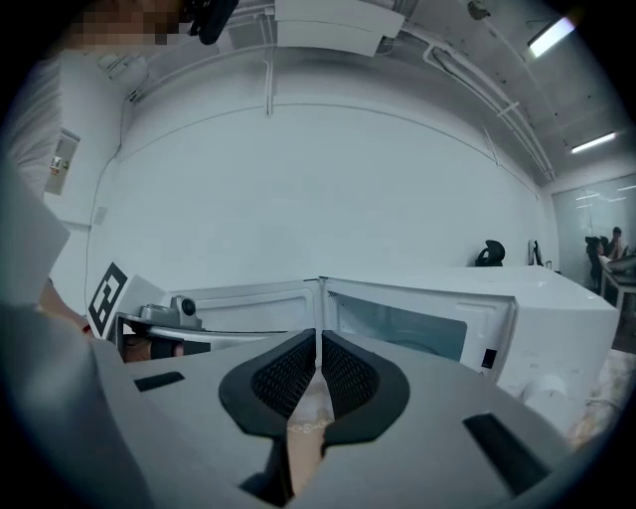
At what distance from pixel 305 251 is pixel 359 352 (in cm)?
70.1

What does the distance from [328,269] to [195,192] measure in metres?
0.903

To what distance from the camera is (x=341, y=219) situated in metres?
0.783

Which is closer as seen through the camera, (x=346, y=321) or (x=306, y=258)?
(x=346, y=321)

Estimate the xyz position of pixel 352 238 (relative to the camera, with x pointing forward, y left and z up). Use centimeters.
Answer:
(78.8, -17.9, 9.4)

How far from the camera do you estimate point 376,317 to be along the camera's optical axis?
0.462m

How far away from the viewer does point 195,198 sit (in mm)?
705

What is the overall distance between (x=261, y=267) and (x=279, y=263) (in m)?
0.095

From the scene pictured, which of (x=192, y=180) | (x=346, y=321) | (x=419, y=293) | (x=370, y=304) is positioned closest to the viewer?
(x=419, y=293)

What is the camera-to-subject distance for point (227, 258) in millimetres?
720

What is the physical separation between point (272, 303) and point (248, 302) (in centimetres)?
5.0

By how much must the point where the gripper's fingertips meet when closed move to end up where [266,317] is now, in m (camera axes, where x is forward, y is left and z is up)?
(0.196, 0.105, -0.081)

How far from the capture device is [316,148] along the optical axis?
777mm

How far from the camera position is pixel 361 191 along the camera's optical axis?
2.619 ft

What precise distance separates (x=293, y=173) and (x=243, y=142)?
399mm

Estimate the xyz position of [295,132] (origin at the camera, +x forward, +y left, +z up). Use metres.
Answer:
(0.767, 0.141, 0.754)

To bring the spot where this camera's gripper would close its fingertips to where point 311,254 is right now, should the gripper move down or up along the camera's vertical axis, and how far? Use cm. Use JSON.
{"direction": "up", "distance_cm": 5.6}

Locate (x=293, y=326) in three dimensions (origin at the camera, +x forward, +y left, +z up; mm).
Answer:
(326, 58, -163)

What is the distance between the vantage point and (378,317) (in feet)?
1.524

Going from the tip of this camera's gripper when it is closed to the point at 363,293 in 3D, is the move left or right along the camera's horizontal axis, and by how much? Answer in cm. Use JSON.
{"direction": "right", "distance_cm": 8.2}

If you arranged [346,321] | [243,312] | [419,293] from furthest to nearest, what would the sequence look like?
[346,321]
[243,312]
[419,293]

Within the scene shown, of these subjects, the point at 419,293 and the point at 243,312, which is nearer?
the point at 419,293

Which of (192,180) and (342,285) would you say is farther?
(192,180)

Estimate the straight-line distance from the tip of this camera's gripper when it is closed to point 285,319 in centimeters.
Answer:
24.2

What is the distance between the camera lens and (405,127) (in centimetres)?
86.0

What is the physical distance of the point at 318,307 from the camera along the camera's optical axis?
1.129 feet

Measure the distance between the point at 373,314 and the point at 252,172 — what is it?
2.952 ft
